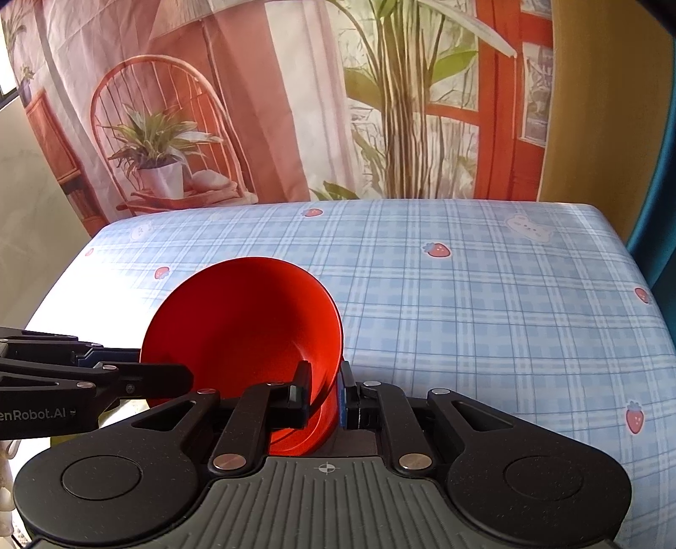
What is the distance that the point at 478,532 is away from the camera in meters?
0.04

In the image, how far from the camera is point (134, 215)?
753 mm

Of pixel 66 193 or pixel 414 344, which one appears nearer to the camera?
pixel 414 344

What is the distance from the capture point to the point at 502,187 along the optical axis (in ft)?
1.35

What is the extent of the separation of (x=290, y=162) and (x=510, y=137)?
0.37 m

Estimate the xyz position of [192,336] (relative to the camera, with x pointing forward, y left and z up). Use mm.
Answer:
(181, 80, -26)

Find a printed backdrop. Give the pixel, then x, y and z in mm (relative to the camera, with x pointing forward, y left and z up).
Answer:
(295, 105), at (437, 44, 301)

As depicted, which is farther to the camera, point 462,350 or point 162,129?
point 162,129

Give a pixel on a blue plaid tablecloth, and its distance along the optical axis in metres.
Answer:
[485,304], 0.278 metres

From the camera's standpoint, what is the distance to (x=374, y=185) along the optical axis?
0.52 meters

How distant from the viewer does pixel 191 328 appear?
18.0cm

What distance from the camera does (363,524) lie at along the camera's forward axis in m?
0.04

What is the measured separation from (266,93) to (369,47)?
0.599 ft

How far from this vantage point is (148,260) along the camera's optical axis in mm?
439

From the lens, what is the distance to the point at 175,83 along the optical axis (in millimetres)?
431

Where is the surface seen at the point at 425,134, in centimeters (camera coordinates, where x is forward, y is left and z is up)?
(41.2, -15.3, 24.0)

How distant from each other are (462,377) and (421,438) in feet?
0.65

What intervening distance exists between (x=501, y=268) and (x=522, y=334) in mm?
87

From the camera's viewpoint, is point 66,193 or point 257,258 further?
point 66,193
